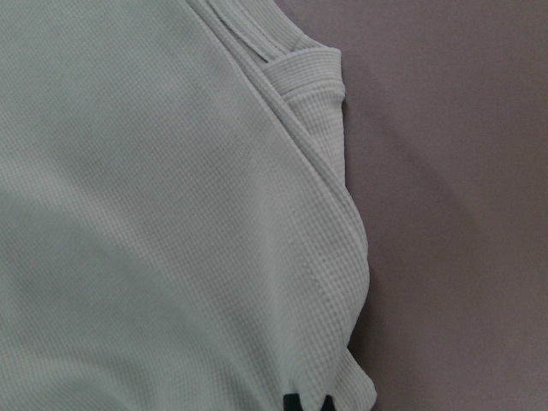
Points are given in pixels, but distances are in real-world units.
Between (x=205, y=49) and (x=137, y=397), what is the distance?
16.9cm

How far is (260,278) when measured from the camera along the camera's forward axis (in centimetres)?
16.9

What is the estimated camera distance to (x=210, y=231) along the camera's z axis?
0.181m

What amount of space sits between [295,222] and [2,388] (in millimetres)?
163

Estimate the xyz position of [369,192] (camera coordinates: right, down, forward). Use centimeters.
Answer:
(4.5, -0.6, 18.7)

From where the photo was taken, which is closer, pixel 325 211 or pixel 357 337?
pixel 325 211

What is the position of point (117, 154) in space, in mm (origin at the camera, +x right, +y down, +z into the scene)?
(-78, -25, 197)

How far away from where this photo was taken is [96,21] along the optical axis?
0.205m

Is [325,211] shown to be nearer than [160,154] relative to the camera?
Yes

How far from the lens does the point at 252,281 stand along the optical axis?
17.0 cm

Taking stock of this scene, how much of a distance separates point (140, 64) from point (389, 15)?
0.124 m

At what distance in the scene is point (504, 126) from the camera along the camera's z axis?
18.0 centimetres

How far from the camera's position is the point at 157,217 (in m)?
0.188

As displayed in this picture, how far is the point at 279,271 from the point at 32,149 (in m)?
0.146

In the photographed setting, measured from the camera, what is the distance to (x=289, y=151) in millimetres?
169

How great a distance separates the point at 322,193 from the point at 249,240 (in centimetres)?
3.9

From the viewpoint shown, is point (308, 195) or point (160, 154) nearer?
point (308, 195)

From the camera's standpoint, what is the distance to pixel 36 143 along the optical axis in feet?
0.674

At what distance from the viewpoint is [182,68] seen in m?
0.196

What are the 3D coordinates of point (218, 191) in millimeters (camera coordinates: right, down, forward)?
(-26, -6, 183)

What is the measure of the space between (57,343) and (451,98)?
221mm
